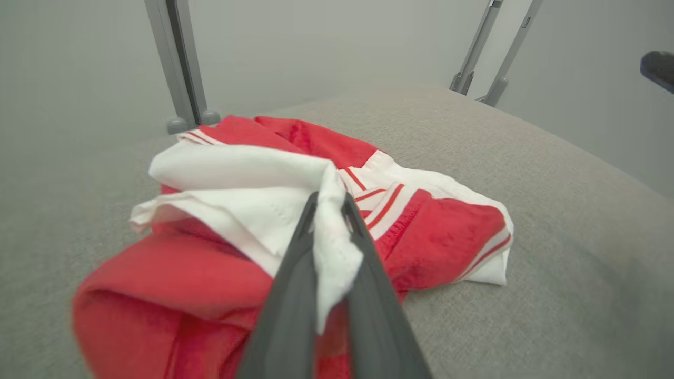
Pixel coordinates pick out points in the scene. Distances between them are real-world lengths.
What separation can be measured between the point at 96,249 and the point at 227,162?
12.3cm

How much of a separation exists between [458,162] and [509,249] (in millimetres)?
109

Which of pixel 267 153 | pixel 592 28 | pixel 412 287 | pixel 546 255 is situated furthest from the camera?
pixel 592 28

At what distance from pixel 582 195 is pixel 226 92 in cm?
62.1

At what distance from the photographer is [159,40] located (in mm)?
429

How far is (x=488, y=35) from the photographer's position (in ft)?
3.098

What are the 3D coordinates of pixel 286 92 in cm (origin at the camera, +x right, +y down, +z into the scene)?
(-12.6, -22.9, 64.3)

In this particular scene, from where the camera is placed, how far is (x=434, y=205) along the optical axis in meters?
0.163

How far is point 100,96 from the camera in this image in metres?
0.423

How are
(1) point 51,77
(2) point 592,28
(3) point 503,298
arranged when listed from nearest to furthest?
1. (3) point 503,298
2. (1) point 51,77
3. (2) point 592,28

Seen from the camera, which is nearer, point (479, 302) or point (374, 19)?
point (479, 302)

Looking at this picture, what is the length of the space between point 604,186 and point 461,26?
2.663 feet

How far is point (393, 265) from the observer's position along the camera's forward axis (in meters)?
0.135

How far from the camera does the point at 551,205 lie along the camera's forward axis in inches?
9.97

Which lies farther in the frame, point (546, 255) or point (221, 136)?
point (546, 255)

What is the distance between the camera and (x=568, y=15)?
2.182ft

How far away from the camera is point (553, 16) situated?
69.4cm

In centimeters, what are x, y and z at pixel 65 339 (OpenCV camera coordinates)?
(-13.3, 7.6, 11.7)

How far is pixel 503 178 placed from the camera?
0.273m

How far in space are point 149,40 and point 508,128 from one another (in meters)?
0.594

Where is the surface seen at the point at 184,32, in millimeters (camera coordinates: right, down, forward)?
(-273, -270, 447)

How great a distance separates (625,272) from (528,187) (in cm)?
10.4

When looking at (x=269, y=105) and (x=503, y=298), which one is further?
(x=269, y=105)
